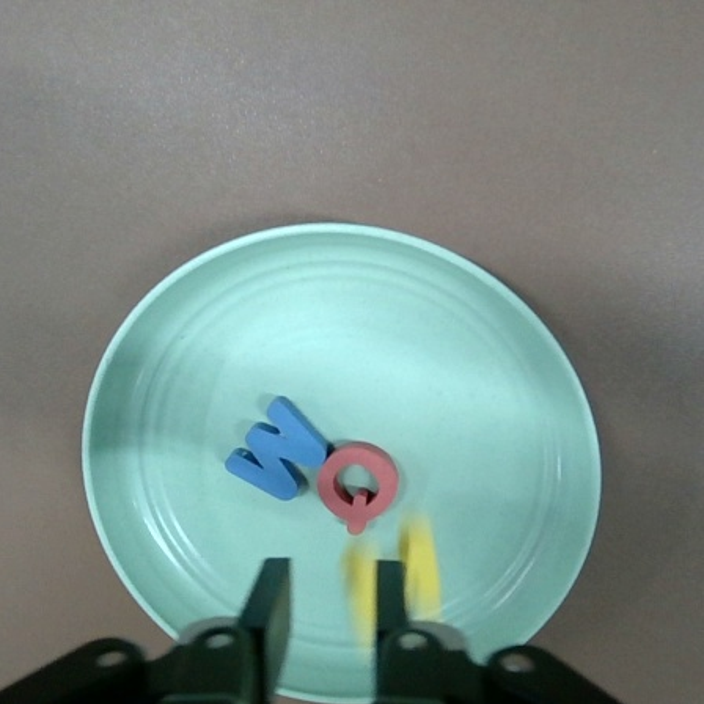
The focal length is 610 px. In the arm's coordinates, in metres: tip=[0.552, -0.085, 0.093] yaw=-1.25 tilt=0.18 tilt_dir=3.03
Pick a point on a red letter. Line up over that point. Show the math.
Red letter: pixel (360, 486)
Spot straight below the gripper: (361, 476)
Error right in the image ≈ 0.000 m
Error up in the image ≈ -0.004 m
Image right, in the arm's axes = (cos(yaw), sin(yaw)) = (cos(-1.25), sin(-1.25)) = (0.315, -0.949)
Image up, in the arm's axes = (-sin(yaw), cos(yaw)) = (0.949, 0.315)
Move = error right × image right + error up × image up = 0.000 × (0.315, -0.949) + (-0.004) × (0.949, 0.315) = (-0.004, -0.001) m
Target = tip + move = (0.552, -0.085) + (-0.004, -0.001) = (0.548, -0.086) m
Length of the move = √((-0.004)² + (-0.001)²) = 0.004 m
Lined up before moving (within 0.02 m)? 0.004 < 0.02, so yes
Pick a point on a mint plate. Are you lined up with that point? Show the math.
Mint plate: pixel (491, 363)
Spot straight below the gripper: (361, 476)
Error right in the image ≈ 0.052 m
Error up in the image ≈ 0.049 m
Image right, in the arm's axes = (cos(yaw), sin(yaw)) = (cos(-1.25), sin(-1.25)) = (0.315, -0.949)
Image up, in the arm's axes = (-sin(yaw), cos(yaw)) = (0.949, 0.315)
Move = error right × image right + error up × image up = 0.052 × (0.315, -0.949) + 0.049 × (0.949, 0.315) = (0.063, -0.034) m
Target = tip + move = (0.552, -0.085) + (0.063, -0.034) = (0.615, -0.119) m
Length of the move = √(0.063² + (-0.034)²) = 0.072 m
Lined up (within 0.02 m)? 0.072 ≥ 0.02, so no
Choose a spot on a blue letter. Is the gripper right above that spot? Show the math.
Blue letter: pixel (275, 453)
Spot straight below the gripper: (361, 476)
Error right in the image ≈ -0.035 m
Error up in the image ≈ 0.013 m
Image right, in the arm's axes = (cos(yaw), sin(yaw)) = (cos(-1.25), sin(-1.25)) = (0.315, -0.949)
Image up, in the arm's axes = (-sin(yaw), cos(yaw)) = (0.949, 0.315)
Move = error right × image right + error up × image up = -0.035 × (0.315, -0.949) + 0.013 × (0.949, 0.315) = (0.001, 0.037) m
Target = tip + move = (0.552, -0.085) + (0.001, 0.037) = (0.553, -0.048) m
Length of the move = √(0.001² + 0.037²) = 0.037 m
Lined up (within 0.02 m)? 0.037 ≥ 0.02, so no
